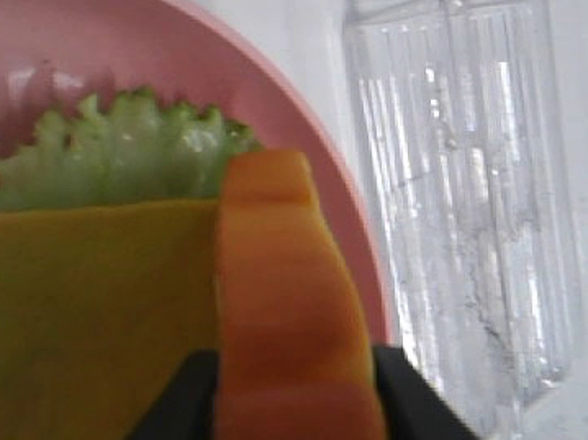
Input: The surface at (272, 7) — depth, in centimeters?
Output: The camera is 24.7 cm from the surface at (272, 7).
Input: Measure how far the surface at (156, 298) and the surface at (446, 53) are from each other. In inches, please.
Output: 7.3 in
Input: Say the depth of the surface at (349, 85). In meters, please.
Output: The depth is 0.272 m.
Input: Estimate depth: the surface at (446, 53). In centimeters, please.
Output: The camera is 30.9 cm from the surface at (446, 53).
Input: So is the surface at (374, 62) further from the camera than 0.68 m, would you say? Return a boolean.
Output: false
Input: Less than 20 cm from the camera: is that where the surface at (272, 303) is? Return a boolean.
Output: true
